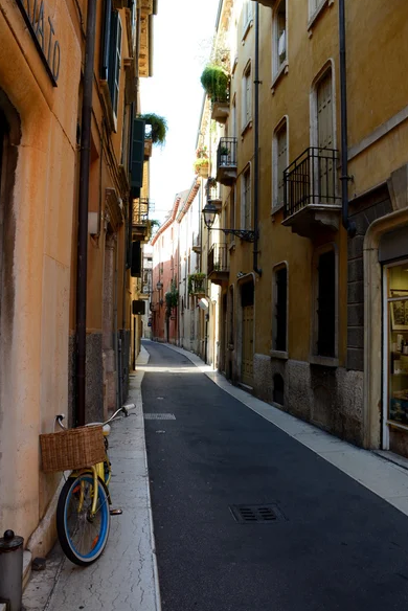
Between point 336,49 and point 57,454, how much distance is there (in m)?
8.33

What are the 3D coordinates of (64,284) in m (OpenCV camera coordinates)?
(-1.19, -0.18, 4.45)

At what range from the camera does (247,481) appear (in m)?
6.05

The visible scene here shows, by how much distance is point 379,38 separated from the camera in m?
7.39

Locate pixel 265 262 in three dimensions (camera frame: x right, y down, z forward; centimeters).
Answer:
(161, -114, 1367)

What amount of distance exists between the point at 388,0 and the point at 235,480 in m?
6.70

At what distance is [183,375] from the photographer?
20309 millimetres

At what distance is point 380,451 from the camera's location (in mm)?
7342

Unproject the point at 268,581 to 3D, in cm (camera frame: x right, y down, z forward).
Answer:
(45, 194, 366)

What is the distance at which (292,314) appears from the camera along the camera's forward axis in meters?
11.2

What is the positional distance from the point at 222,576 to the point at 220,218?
65.5ft

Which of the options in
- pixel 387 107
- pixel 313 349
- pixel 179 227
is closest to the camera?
pixel 387 107

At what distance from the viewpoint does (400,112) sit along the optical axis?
6816mm

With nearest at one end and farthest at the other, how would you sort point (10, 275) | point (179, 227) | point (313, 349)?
1. point (10, 275)
2. point (313, 349)
3. point (179, 227)

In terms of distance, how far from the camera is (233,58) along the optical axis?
62.6 feet

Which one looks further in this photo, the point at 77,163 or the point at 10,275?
the point at 77,163

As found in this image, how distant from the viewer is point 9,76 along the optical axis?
3234 millimetres

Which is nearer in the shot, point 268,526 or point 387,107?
point 268,526

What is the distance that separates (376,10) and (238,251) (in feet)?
33.3

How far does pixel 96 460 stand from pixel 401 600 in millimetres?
2267

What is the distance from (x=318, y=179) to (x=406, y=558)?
6.62m

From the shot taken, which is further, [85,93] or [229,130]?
[229,130]

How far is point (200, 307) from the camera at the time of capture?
30422 millimetres
